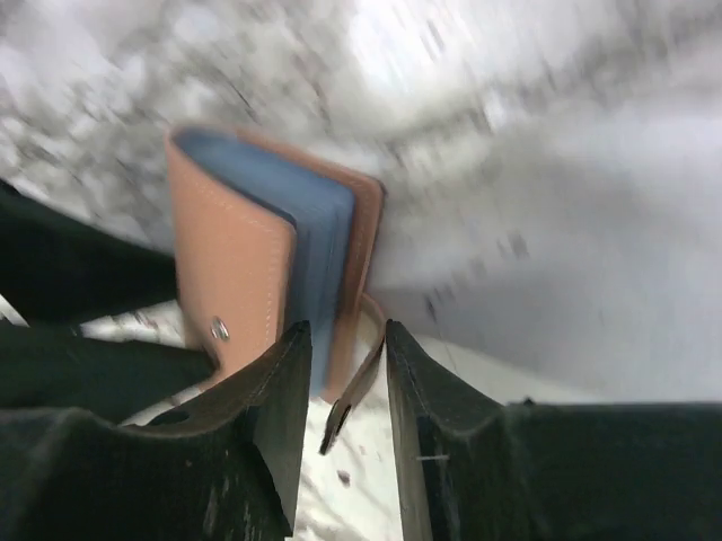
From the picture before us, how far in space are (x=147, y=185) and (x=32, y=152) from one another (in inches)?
3.84

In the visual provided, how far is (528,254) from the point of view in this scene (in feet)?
0.40

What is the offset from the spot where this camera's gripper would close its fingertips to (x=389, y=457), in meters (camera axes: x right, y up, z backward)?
(0.017, -0.061, -0.044)

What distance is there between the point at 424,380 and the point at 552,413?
0.06 meters

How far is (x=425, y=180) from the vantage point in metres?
0.13

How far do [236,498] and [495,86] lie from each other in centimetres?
10.3

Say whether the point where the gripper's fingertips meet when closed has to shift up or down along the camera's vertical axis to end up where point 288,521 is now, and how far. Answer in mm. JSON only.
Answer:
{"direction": "down", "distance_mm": 44}

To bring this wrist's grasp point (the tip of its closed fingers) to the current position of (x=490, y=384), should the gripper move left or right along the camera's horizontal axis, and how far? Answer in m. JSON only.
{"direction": "right", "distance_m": 0.048}

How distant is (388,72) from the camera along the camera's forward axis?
0.12 meters

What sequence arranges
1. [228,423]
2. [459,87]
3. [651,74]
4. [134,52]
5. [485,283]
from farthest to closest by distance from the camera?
[134,52] → [485,283] → [459,87] → [651,74] → [228,423]

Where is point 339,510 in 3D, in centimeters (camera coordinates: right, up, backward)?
(-1.4, -12.8, -23.7)

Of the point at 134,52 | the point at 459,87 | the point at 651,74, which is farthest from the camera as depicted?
the point at 134,52

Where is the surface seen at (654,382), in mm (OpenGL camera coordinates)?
(78, -29, -118)

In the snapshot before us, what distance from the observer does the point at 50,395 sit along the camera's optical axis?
0.443ft

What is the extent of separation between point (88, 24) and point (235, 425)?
0.18 metres

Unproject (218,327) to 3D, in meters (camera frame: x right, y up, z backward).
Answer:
(-0.050, -0.018, -0.151)

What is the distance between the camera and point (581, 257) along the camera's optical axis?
0.11 metres

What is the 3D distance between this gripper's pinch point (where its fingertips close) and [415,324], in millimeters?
24

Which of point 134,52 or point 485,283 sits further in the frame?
point 134,52

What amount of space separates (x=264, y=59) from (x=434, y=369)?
107 mm

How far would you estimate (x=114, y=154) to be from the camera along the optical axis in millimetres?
200

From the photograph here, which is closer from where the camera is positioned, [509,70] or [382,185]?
[509,70]

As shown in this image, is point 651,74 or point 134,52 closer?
point 651,74

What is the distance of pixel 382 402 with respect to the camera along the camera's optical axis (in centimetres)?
18.0

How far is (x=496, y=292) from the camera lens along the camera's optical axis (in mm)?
131

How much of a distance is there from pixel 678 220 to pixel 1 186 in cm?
22.0

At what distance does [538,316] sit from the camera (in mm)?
127
